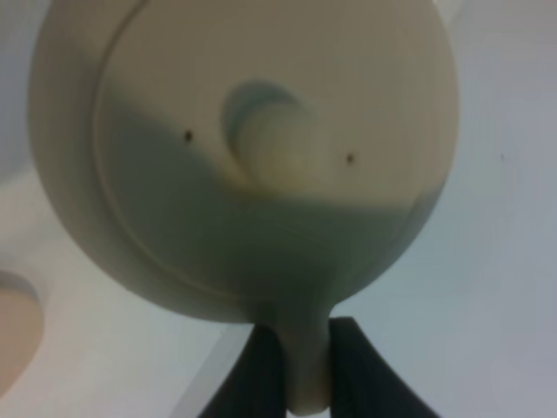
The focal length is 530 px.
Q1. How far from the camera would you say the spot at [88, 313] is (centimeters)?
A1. Estimated at 29.9 centimeters.

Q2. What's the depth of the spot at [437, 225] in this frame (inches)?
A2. Maybe 16.0 inches.

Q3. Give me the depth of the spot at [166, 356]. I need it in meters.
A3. 0.438 meters.

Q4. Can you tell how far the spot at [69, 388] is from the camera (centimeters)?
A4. I'd estimate 34.4 centimeters.

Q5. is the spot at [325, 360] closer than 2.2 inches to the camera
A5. nope

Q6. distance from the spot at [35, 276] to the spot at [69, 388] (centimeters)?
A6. Around 13.6 centimeters.

